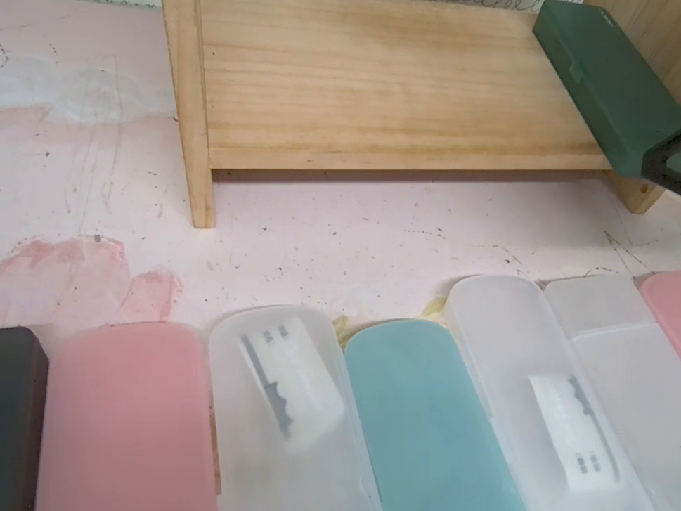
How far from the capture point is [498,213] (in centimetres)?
40.4

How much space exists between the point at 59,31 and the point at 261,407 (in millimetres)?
391

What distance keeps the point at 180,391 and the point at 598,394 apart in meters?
0.260

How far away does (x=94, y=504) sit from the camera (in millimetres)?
213

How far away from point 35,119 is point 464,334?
354mm

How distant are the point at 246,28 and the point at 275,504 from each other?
318mm

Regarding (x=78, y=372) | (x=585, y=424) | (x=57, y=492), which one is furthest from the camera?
(x=585, y=424)

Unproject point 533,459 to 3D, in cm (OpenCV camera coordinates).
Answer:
(11.2, 11.1, 25.7)

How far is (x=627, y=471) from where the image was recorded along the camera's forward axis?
259 millimetres

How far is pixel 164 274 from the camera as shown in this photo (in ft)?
1.042

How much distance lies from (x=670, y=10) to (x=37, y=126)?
0.511 meters

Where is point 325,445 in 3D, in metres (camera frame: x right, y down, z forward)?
(-0.007, 0.095, 0.245)

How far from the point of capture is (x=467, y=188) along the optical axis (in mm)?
418

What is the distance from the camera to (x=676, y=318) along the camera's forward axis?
351 millimetres

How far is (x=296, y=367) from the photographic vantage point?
271 millimetres

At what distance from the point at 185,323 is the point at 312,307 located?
0.257ft

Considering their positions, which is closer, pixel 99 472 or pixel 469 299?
pixel 99 472

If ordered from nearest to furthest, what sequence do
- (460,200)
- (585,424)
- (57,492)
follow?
(57,492), (585,424), (460,200)

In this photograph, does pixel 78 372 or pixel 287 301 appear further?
pixel 287 301

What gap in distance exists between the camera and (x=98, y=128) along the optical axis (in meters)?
0.392

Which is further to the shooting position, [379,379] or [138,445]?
[379,379]

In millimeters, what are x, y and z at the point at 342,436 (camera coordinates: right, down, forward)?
(2, 93, 249)

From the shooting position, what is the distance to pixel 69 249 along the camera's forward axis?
319 millimetres
